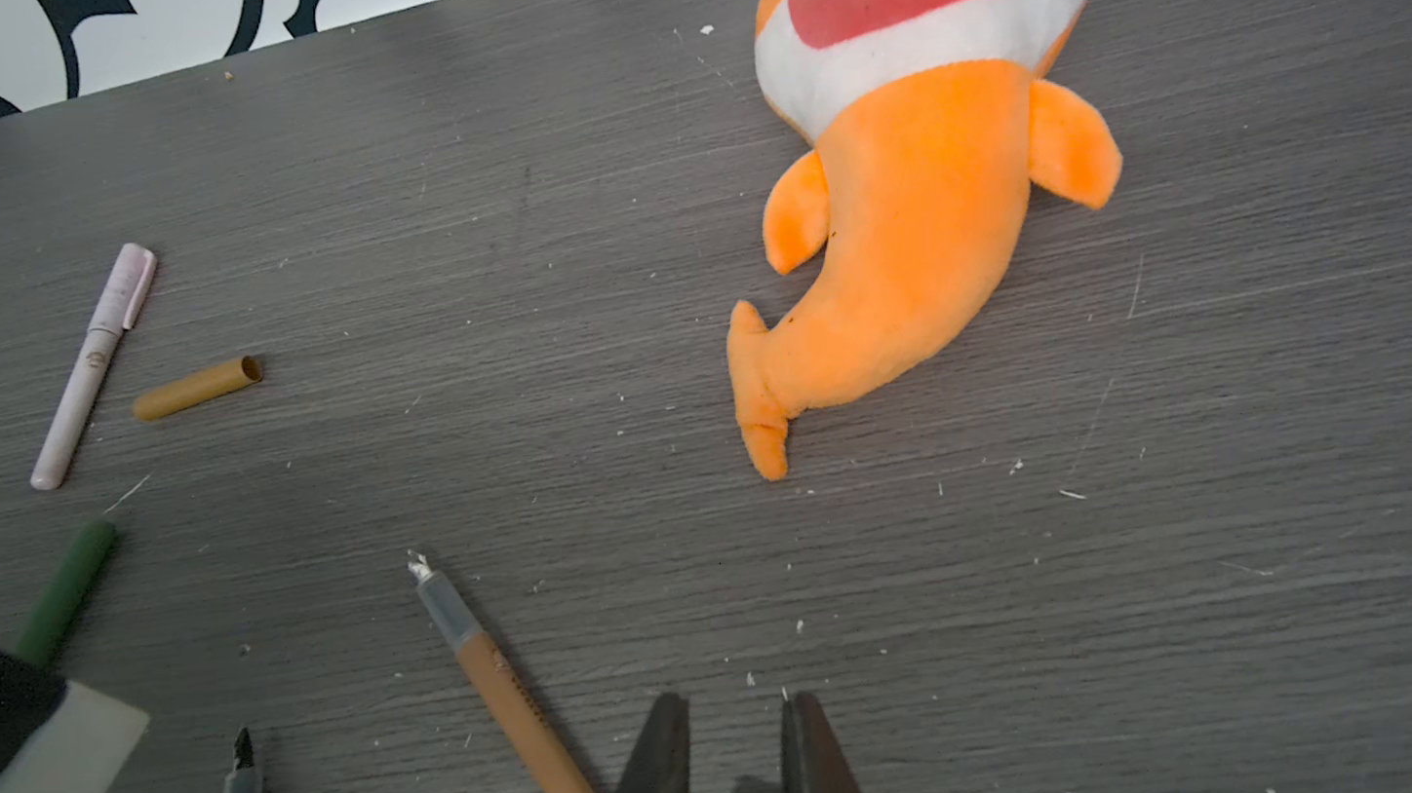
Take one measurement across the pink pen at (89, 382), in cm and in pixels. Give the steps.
True size ~ 13.5 cm
Opposite edges: (47, 490), (143, 247)
Size in pixels = sqrt((143 - 47)**2 + (490 - 247)**2) = 261 px
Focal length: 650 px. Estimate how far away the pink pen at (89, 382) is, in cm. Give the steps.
Distance = focal length * true size / size in pixels = 650 * 13.5 / 261 = 33.6 cm
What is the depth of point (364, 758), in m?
0.218
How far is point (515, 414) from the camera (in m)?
0.273
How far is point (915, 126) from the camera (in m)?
0.212
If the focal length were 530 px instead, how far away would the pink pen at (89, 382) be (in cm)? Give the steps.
Distance = focal length * true size / size in pixels = 530 * 13.5 / 261 = 27.4 cm
